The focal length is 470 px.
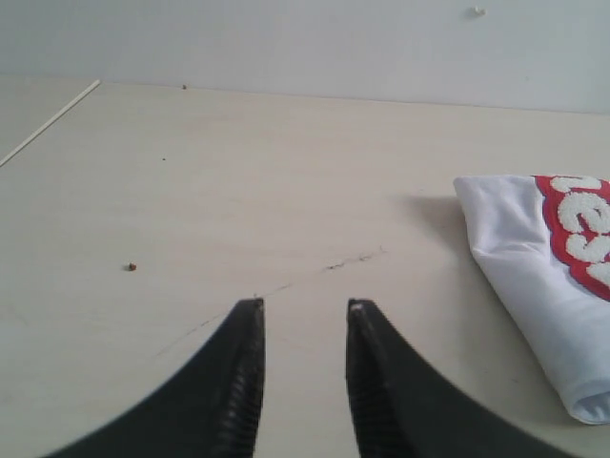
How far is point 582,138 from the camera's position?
595 millimetres

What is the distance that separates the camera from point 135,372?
30.1cm

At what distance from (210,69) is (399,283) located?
43.8 centimetres

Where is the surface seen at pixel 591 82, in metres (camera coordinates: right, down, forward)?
(0.389, -0.169, 0.640)

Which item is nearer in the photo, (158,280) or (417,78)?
(158,280)

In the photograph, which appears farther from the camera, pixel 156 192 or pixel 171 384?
pixel 156 192

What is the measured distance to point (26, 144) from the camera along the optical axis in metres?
0.53

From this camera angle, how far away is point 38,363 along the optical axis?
305 mm

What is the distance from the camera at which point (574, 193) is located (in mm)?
407

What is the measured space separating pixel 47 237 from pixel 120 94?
30.7 centimetres

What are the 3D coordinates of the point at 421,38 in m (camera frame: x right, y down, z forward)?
(0.155, -0.221, 0.618)

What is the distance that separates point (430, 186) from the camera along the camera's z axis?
490mm

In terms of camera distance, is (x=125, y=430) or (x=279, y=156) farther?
(x=279, y=156)

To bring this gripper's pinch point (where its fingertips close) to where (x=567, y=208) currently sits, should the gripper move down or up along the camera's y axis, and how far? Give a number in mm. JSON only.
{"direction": "up", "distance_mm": 31}

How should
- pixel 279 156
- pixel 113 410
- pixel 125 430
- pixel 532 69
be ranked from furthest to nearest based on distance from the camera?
pixel 532 69, pixel 279 156, pixel 113 410, pixel 125 430

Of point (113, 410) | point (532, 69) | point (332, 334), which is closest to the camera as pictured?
point (113, 410)

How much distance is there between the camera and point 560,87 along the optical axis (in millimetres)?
647

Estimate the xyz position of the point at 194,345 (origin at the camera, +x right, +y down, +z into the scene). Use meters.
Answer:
(-0.073, 0.093, 0.319)

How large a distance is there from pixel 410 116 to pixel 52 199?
1.436 feet

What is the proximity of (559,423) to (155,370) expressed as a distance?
24.8cm

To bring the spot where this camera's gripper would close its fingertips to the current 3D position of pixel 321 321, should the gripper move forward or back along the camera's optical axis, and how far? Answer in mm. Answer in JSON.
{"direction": "forward", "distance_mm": 220}

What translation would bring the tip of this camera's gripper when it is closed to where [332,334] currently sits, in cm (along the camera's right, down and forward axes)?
(1.9, 5.7, 21.1)

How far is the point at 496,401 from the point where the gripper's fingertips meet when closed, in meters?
0.23

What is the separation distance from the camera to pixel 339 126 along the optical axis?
1.973ft

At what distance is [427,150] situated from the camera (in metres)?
0.56

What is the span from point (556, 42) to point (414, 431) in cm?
67.3

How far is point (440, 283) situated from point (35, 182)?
395 mm
